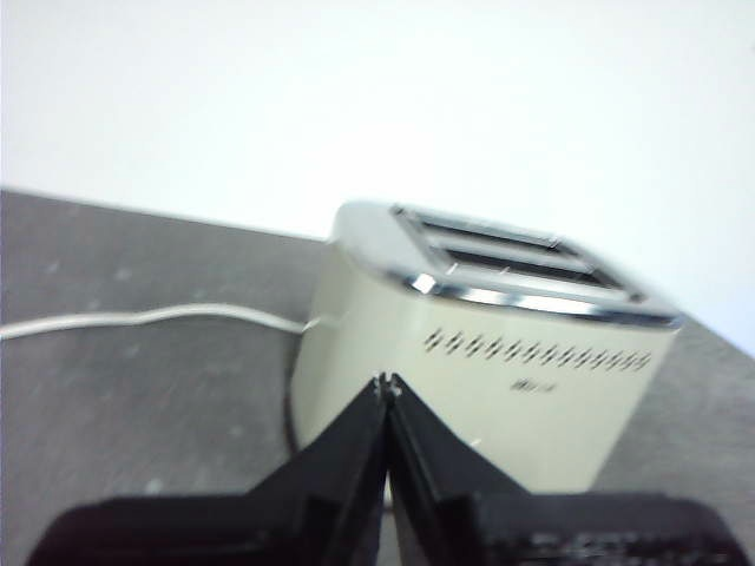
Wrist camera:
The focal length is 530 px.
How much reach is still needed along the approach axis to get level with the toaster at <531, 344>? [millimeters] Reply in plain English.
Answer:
Along where the gripper points, the separation between its tips and the toaster at <531, 344> is 173 mm.
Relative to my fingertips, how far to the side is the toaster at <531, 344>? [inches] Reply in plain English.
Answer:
Lining my fingers up with the toaster at <531, 344> takes a sideways move of 3.4 in to the right.
